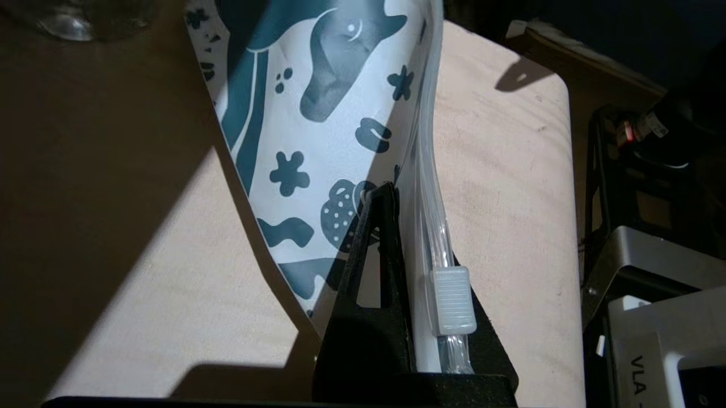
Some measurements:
Tell me how much more distant pixel column 133, row 20 is than pixel column 294, row 222. (in mm) Digits only. 43
Tell me how much more distant pixel column 659, row 206 is than pixel column 49, row 132. (in mm) Digits only. 308
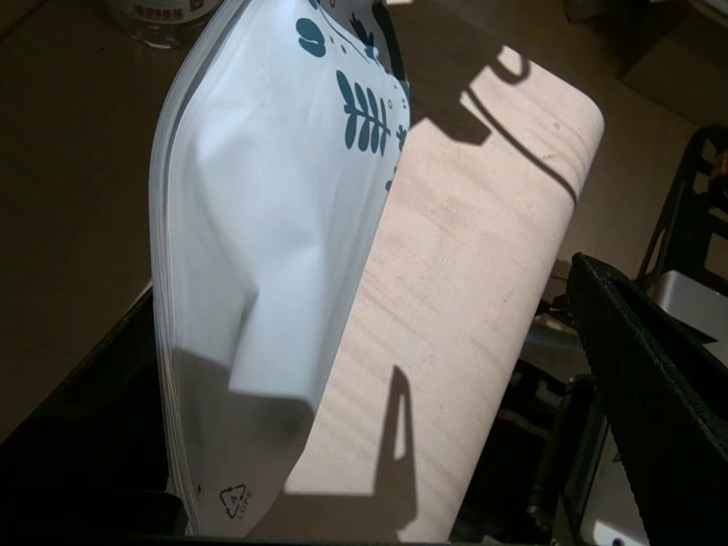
Tell me how much more distant pixel column 657, row 195 is than pixel column 493, row 142. (in mm) Digits only. 1036
